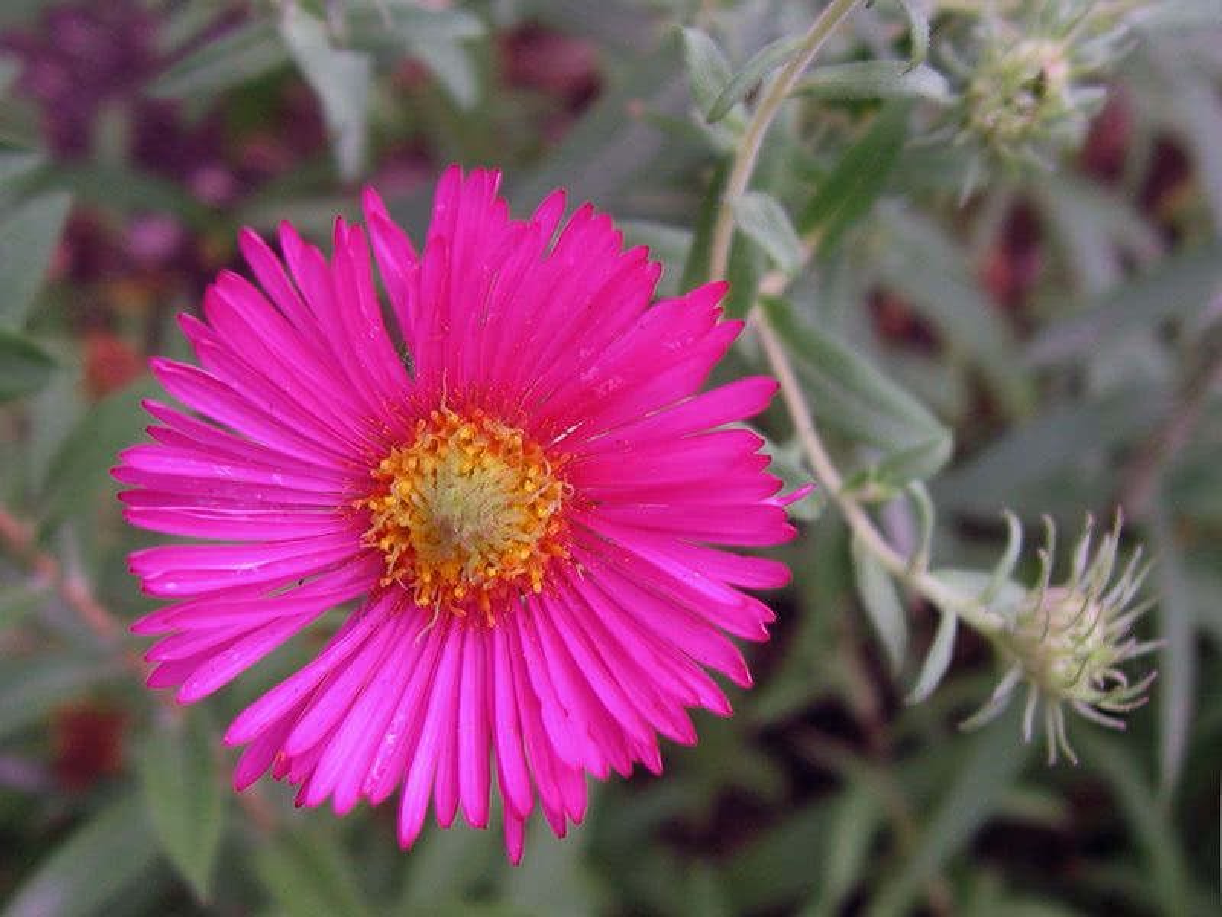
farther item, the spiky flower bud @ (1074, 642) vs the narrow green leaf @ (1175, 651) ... narrow green leaf
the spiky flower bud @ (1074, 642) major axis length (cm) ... 1.6
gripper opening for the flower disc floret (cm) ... 1.3
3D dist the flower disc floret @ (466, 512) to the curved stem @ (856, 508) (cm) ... 2.6
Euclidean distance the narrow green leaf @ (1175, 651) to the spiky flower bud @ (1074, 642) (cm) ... 4.4
